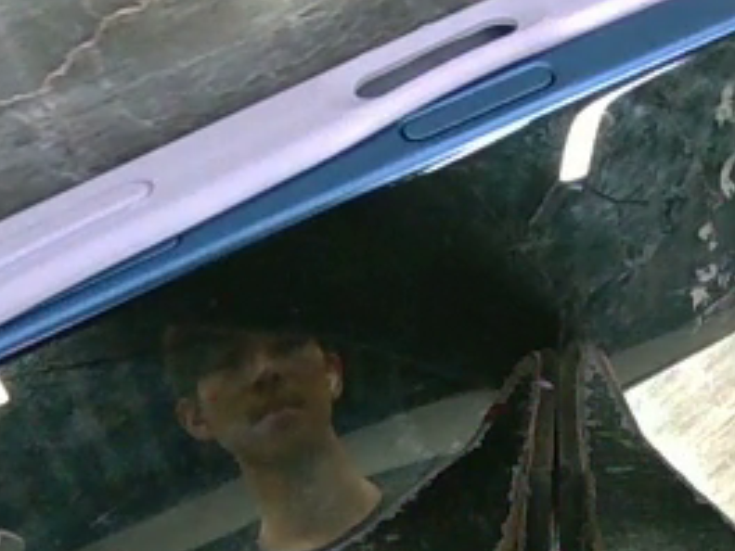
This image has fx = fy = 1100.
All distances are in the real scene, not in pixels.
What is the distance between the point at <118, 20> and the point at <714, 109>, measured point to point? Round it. 7 cm
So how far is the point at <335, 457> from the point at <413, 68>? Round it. 5 cm
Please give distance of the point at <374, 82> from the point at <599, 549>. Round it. 5 cm
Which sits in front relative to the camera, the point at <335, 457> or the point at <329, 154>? the point at <329, 154>
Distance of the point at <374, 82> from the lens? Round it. 11 cm
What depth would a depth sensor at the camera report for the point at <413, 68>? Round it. 11 cm
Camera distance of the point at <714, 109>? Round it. 12 cm
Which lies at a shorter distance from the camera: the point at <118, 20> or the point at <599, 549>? the point at <599, 549>
